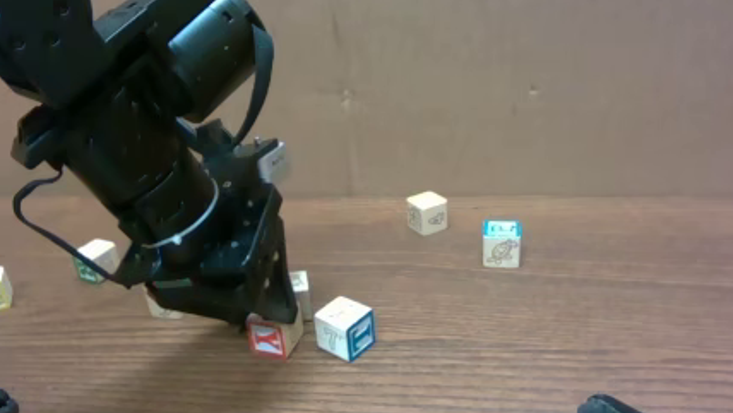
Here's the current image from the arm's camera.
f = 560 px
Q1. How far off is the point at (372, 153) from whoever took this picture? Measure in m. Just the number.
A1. 0.633

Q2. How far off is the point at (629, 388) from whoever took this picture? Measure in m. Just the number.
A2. 0.352

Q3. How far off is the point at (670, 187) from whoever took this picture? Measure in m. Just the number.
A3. 0.591

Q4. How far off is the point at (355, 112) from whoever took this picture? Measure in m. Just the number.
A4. 0.615

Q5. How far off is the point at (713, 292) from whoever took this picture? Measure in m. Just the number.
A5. 0.436

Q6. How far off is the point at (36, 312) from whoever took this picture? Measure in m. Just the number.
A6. 0.472

